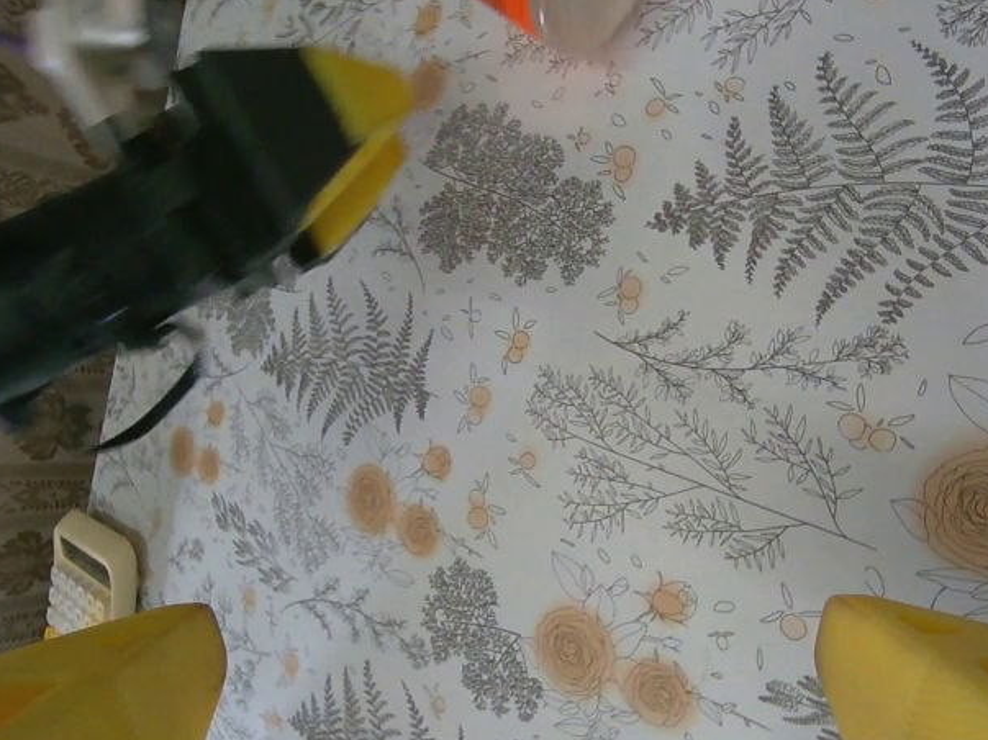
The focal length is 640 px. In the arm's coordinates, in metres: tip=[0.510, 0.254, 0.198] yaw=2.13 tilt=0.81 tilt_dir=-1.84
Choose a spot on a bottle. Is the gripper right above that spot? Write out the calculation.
Bottle: at (579, 27)
Going straight down, the gripper lands at: (793, 527)
Error right in the picture ≈ -0.066 m
Error up in the picture ≈ 0.215 m
Picture right, in the arm's axes = (cos(yaw), sin(yaw)) = (cos(2.13), sin(2.13)) = (-0.531, 0.848)
Picture up, in the arm's axes = (-sin(yaw), cos(yaw)) = (-0.848, -0.531)
Move = error right × picture right + error up × picture up = -0.066 × (-0.531, 0.848) + 0.215 × (-0.848, -0.531) = (-0.147, -0.170) m
Target = tip + move = (0.510, 0.254) + (-0.147, -0.170) = (0.363, 0.084) m
Distance to move = √((-0.147)² + (-0.170)²) = 0.225 m
Lined up (within 0.02 m)? 0.225 ≥ 0.02, so no
